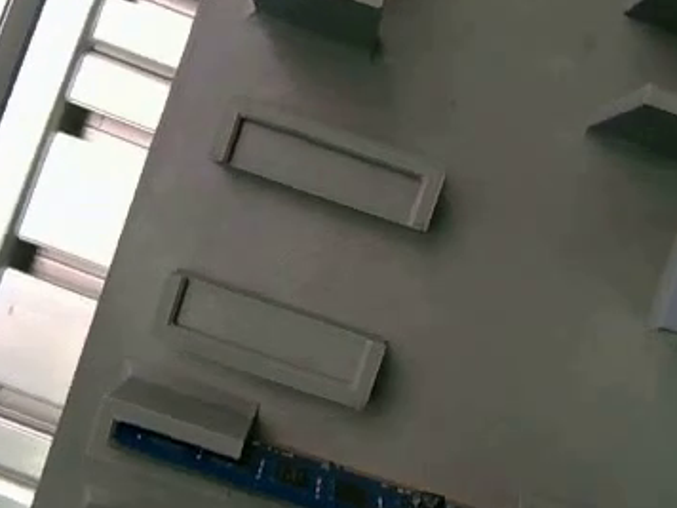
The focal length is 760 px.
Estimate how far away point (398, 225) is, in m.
0.201
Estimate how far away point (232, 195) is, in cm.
20.0
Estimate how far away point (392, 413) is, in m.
0.203
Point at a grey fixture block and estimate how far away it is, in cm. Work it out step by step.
Location: (364, 175)
Endpoints: (223, 127), (436, 199)
Size in the image = √((436 - 223)² + (199 - 127)²) = 225 px
Real size ≈ 5.6 cm
Depth = focal length · real size / size in the image = 760 · 5.6 / 225 = 18.9 cm
